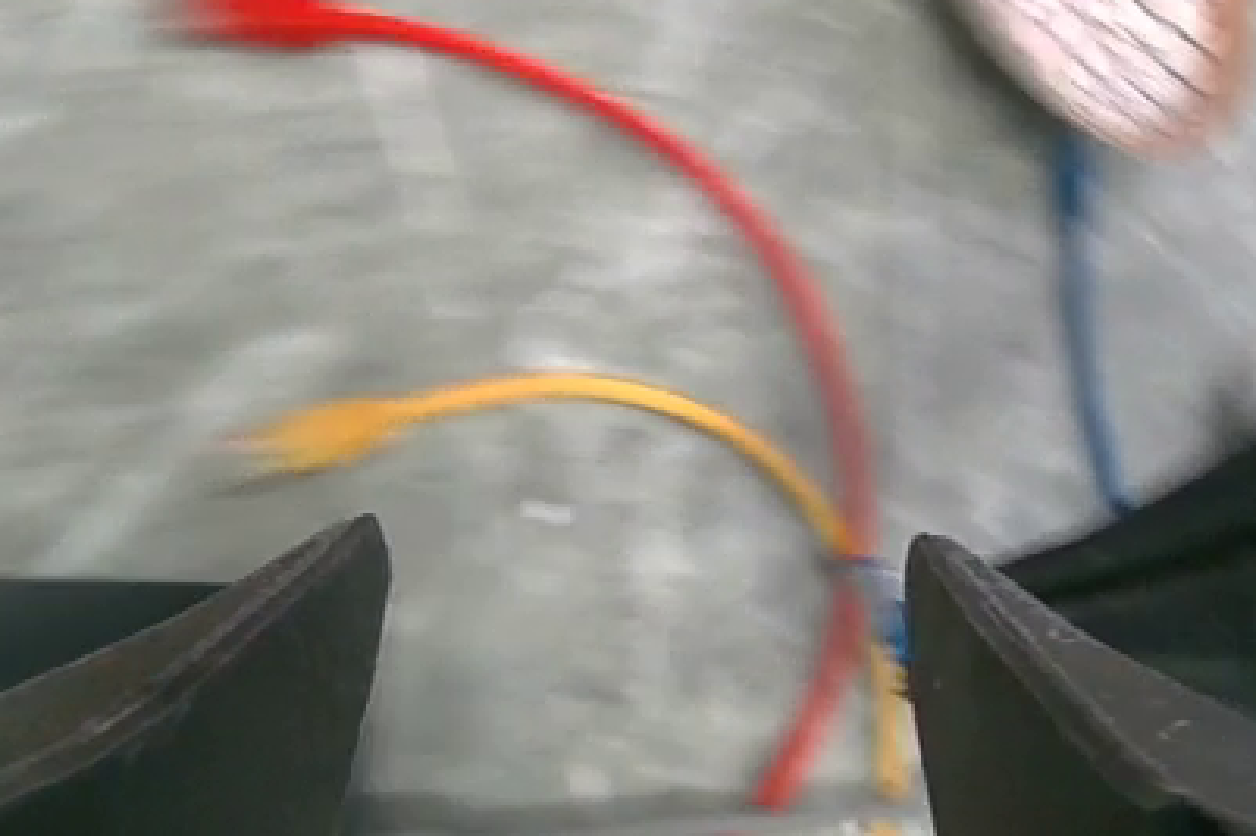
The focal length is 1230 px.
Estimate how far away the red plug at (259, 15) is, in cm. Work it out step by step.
Real size ≈ 4.3 cm
Edge pixels: (174, 3), (364, 30)
Size in the image = √((364 - 174)² + (30 - 3)²) = 192 px
Depth = focal length × real size / size in the image = 1230 × 4.3 / 192 = 27.5 cm
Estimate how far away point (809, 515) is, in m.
0.371
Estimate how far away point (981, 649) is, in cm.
10.9
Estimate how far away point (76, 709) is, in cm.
8.8
